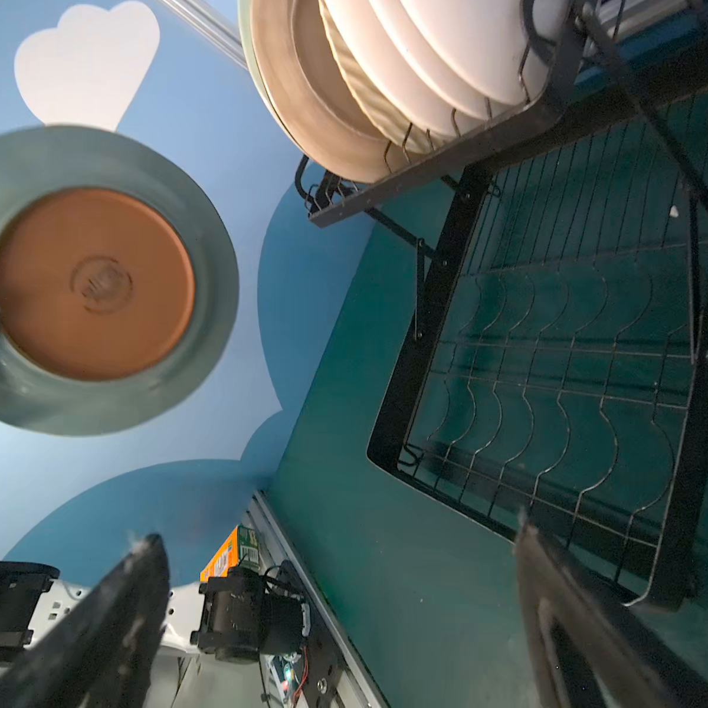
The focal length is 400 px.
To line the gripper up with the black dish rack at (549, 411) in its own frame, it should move 21.3 cm right and 15.2 cm down.
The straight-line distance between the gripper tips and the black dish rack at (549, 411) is 35.5 cm.
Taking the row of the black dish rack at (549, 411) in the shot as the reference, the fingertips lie below it.
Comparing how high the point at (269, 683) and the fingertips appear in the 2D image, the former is lower.
